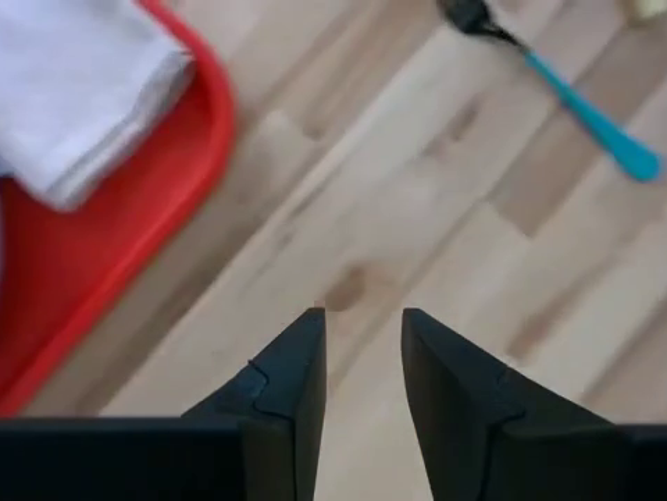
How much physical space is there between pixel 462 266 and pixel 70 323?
0.771 ft

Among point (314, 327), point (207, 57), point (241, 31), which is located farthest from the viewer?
point (241, 31)

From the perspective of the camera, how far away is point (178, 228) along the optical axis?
27.8 cm

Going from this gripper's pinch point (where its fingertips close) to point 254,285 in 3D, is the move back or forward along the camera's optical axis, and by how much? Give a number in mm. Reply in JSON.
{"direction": "forward", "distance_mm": 169}

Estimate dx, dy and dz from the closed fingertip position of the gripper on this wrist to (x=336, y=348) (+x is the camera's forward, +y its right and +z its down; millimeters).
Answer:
(170, -7, 41)

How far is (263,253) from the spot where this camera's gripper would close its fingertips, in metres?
0.179

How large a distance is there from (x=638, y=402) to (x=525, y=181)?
159 mm

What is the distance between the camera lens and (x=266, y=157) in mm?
282

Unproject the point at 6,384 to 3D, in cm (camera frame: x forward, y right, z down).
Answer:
(26.4, -19.6, 8.0)

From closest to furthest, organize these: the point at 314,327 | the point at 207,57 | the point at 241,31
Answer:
the point at 314,327
the point at 207,57
the point at 241,31

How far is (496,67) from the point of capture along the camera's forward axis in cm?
29.1

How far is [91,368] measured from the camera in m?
0.272

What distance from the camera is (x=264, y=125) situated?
28.3 centimetres

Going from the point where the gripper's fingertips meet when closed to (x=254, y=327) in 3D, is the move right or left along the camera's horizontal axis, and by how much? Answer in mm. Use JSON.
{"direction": "left", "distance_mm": 57}

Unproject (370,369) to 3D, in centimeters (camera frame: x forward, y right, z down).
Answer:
(28.0, 2.3, 7.4)

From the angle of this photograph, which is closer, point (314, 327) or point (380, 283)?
point (314, 327)

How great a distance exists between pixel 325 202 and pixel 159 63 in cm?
12.6

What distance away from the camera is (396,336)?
0.923ft

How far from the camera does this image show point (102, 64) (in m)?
0.265

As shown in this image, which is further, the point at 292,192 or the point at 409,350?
the point at 292,192

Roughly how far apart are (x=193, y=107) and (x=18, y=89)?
10.1cm

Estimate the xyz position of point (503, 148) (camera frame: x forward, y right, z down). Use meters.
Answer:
(0.289, 0.109, -0.065)

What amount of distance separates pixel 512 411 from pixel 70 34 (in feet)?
1.027

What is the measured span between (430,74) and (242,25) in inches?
4.85

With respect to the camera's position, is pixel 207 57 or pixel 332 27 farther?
pixel 332 27

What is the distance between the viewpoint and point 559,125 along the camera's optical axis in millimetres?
291

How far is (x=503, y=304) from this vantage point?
28.5 centimetres
